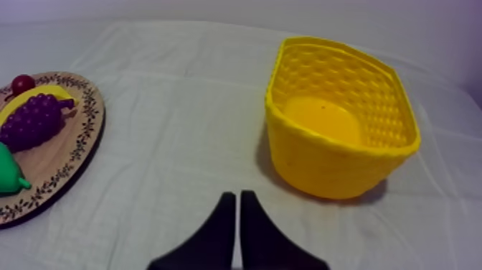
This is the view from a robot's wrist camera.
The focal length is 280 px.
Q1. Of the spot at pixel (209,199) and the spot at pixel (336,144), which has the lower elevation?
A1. spot at pixel (209,199)

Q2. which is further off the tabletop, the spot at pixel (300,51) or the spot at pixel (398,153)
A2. spot at pixel (398,153)

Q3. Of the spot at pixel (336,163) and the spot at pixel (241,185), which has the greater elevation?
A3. spot at pixel (336,163)

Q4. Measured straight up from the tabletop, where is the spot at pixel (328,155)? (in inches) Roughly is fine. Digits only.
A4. 3

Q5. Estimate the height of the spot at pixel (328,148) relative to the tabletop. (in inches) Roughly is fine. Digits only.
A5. 4

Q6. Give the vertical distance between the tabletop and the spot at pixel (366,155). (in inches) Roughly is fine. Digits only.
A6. 4

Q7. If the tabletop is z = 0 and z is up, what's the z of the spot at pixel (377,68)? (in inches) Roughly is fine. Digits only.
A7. 3

